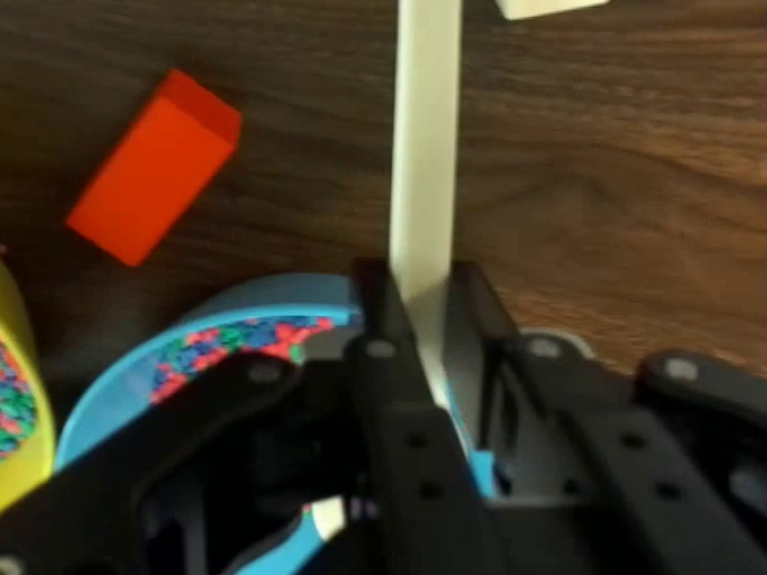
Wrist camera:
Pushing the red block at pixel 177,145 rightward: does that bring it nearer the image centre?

yes

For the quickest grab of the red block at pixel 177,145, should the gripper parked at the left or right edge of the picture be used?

left

